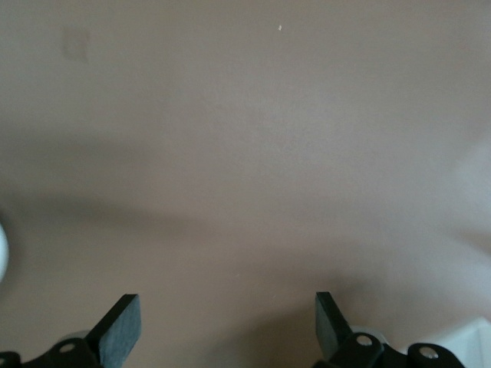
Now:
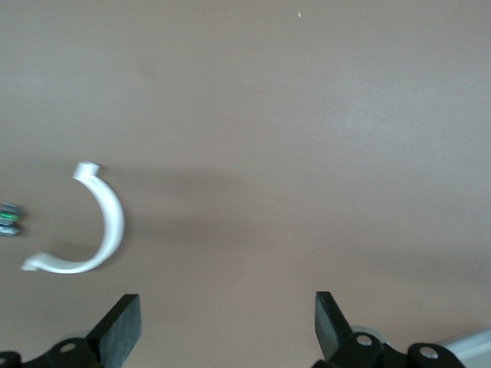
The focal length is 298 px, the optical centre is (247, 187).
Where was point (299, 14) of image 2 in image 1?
[280, 28]
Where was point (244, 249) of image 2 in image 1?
[178, 293]
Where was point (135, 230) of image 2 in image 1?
[25, 266]
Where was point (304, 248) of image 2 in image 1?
[249, 291]
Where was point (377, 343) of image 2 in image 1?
on the gripper
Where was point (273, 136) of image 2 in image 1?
[231, 163]
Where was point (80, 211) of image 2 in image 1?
out of view
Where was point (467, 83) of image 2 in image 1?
[423, 136]
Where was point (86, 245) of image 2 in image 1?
out of view
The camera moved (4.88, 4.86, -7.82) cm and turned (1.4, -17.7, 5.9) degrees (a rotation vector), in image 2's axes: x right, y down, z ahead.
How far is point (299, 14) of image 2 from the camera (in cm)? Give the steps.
Same point in image 1: (280, 28)
Lens distortion: small
Without the rotation = (280, 28) rotated by (-1.4, 17.7, -5.9) degrees = (360, 18)
Shift in x = 360 - 299 = 61 px
Pixels from centre = 360 - 247 = 113 px
Depth = (focal length * move right - pixels from centre * move ahead) / shift = (298 * 4.88 - 113 * (-7.82)) / 61 = (1454.24 - (-883.66)) / 61 = 2337.9 / 61 = 38.3 cm
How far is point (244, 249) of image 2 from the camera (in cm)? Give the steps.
Same point in image 1: (178, 293)
Lens distortion: small
Without the rotation = (178, 293) rotated by (-1.4, 17.7, -5.9) degrees = (282, 301)
Shift in y = 301 - 249 = 52 px
Pixels from centre = 301 - 187 = 114 px
Depth = (focal length * move down - pixels from centre * move ahead) / shift = (298 * 4.86 - 114 * (-7.82)) / 52 = (1448.28 - (-891.48)) / 52 = 2339.76 / 52 = 45.0 cm
